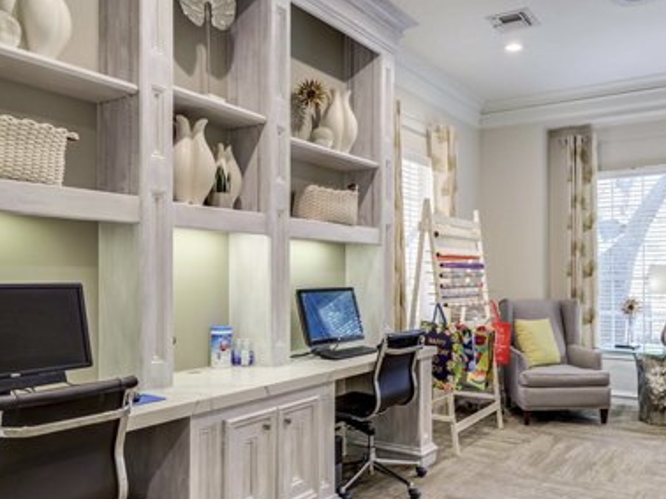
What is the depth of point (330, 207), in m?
3.627
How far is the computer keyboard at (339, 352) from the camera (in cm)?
360.0
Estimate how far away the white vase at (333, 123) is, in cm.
371.9
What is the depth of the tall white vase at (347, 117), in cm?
378.5
